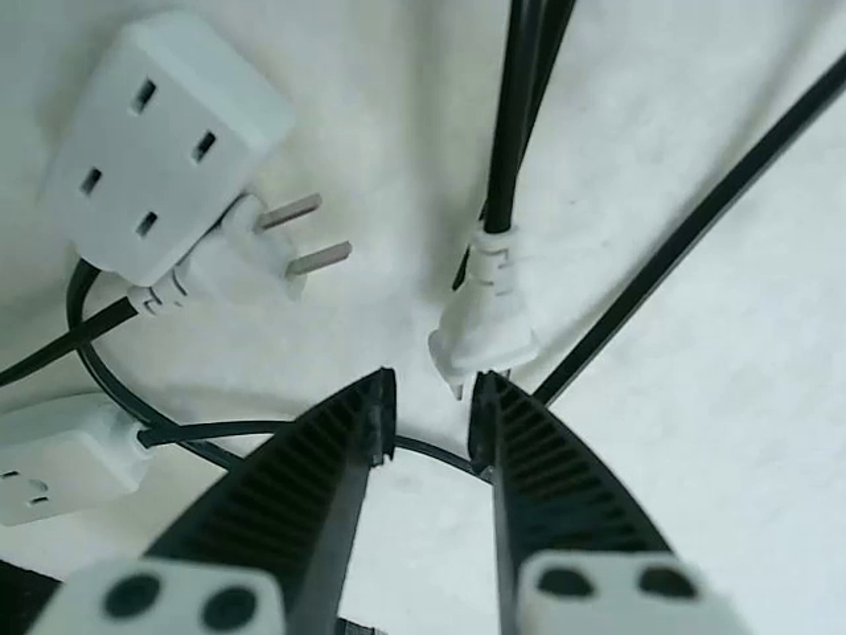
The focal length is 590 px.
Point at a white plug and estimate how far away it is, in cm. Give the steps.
Pixel: (481, 324)
Edges: (440, 320), (526, 304)
Span in pixels = sqrt((526 - 440)^2 + (320 - 304)^2) = 87 px
Actual span ≈ 2.0 cm
Distance from the camera = focal length * actual span / span in pixels = 590 * 2.0 / 87 = 13.6 cm
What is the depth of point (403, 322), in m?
0.15
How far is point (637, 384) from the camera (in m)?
0.15
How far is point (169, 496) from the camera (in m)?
0.20
